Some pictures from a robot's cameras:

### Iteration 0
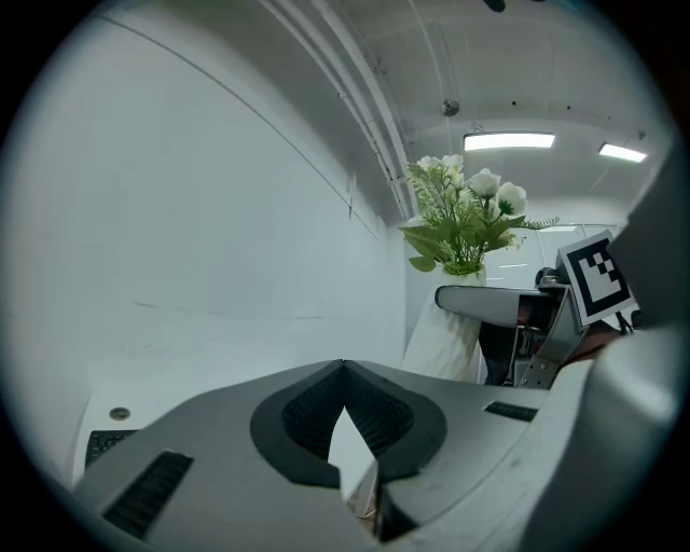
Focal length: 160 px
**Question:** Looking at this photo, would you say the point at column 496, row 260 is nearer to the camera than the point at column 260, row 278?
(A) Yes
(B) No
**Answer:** (B) No

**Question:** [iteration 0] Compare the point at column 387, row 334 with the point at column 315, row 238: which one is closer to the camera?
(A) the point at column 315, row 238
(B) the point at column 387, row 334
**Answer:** (A) the point at column 315, row 238

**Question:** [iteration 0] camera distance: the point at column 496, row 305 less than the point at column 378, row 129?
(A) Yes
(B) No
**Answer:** (A) Yes


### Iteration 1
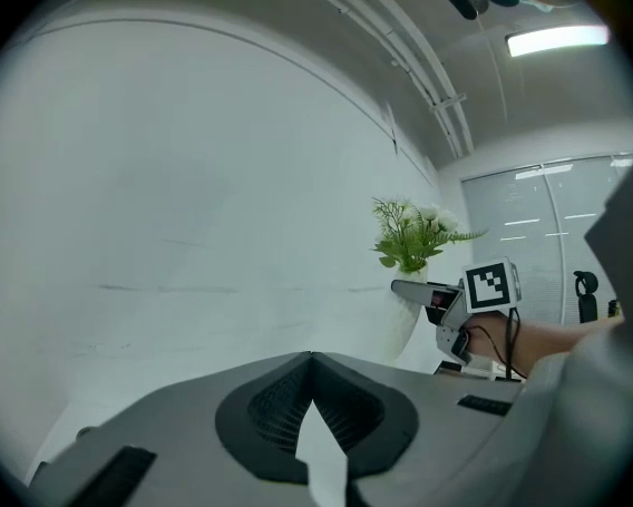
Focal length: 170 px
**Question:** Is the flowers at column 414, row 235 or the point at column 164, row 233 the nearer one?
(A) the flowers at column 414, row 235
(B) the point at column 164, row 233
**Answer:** (A) the flowers at column 414, row 235

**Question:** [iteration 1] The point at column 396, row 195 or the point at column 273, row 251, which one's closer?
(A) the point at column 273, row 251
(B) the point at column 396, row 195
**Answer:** (A) the point at column 273, row 251

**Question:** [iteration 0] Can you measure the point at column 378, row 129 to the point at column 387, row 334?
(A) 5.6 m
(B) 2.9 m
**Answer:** (B) 2.9 m

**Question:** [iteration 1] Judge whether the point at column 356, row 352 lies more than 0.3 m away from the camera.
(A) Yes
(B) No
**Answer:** (A) Yes

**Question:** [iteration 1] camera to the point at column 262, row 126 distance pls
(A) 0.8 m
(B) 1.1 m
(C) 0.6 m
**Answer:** (C) 0.6 m

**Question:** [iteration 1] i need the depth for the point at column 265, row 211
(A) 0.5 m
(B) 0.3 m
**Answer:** (A) 0.5 m

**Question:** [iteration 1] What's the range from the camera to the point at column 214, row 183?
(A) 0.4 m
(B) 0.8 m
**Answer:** (A) 0.4 m

